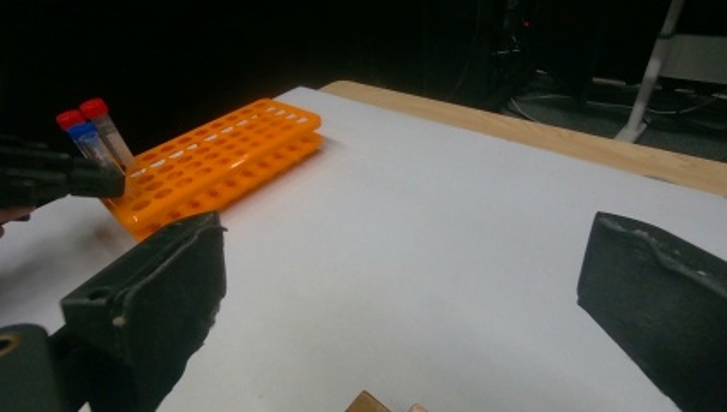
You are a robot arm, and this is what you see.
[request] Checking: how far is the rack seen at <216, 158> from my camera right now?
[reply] approximately 40.0 centimetres
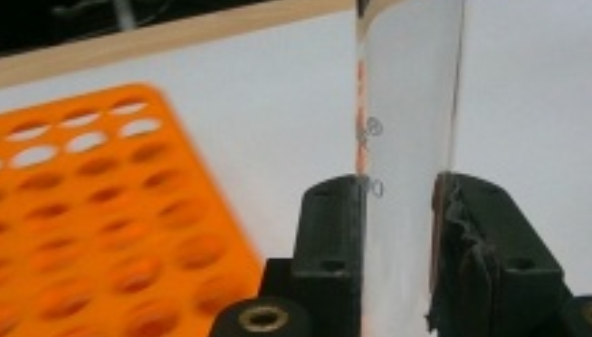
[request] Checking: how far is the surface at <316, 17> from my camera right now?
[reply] approximately 52.3 centimetres
